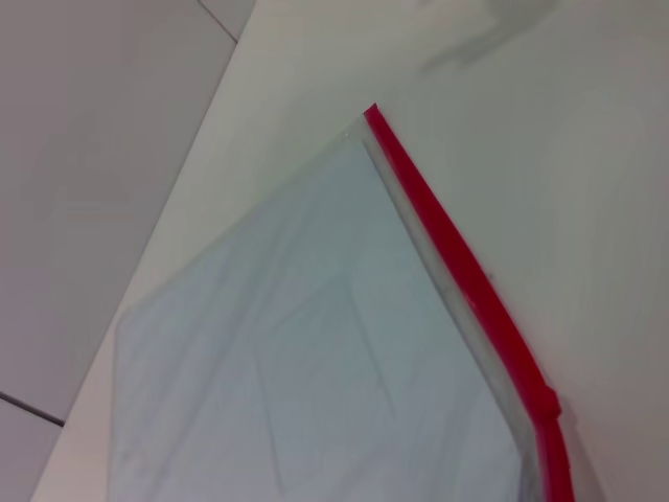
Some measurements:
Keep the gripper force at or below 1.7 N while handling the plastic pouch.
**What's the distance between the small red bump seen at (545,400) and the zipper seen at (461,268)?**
approx. 2.8 in

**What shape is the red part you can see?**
A long, narrow strip

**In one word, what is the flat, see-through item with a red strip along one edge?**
Bag

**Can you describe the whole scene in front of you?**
A clear or milky plastic pouch with a red strip along one edge lies on a pale, off-white surface. Something flat and pale seems to show through the plastic. To the left is a greyish area with thin dark seams, and a faint shadow falls near the top.

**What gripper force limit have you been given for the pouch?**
1.7 N

